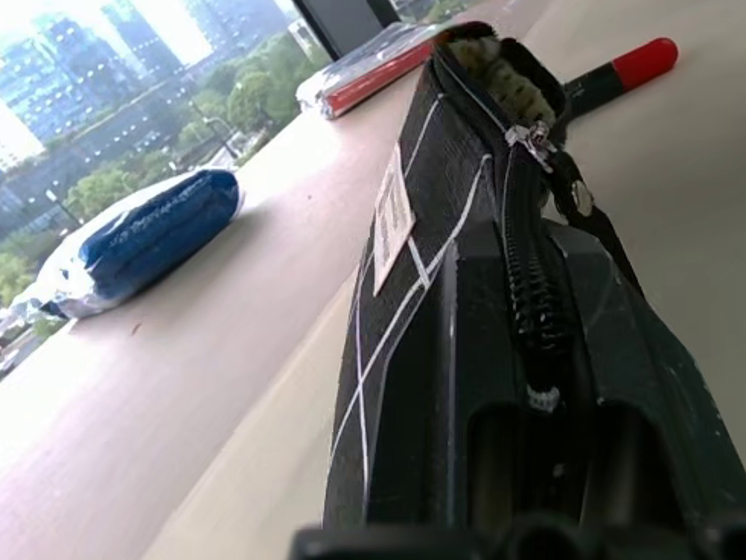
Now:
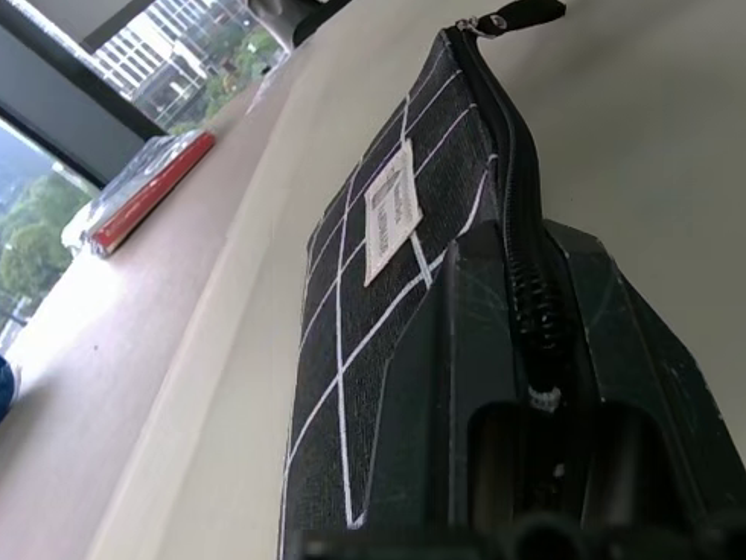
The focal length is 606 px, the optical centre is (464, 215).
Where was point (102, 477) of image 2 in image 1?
[303, 311]
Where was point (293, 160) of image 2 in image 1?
hidden
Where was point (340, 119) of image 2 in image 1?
[596, 53]
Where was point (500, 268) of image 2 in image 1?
on the gripper
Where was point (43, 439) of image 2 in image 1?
[254, 258]
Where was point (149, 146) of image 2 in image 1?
[392, 29]
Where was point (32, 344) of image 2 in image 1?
[254, 175]
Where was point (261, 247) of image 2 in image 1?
hidden
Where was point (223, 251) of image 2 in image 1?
hidden
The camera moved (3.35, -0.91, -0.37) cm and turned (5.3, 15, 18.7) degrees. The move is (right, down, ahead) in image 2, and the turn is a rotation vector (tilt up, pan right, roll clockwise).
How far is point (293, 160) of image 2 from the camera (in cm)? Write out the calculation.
Same point in image 1: hidden, so can't triangulate
Depth by eye ≈ 40.6 cm
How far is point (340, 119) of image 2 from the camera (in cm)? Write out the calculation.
Same point in image 1: (596, 53)
Lens distortion: small
Corrected for the turn = (596, 53) rotated by (-5.3, -15, -18.7) degrees = (389, 105)
Parallax in x = 389 − 340 = 49 px
Pixels from centre = 389 − 464 = -75 px
Depth = (focal length × move right − pixels from centre × move ahead) / parallax = (606 × 3.35 − (-75) × (-0.37)) / 49 = (2030.1 − 27.75) / 49 = 2002.35 / 49 = 40.9 cm
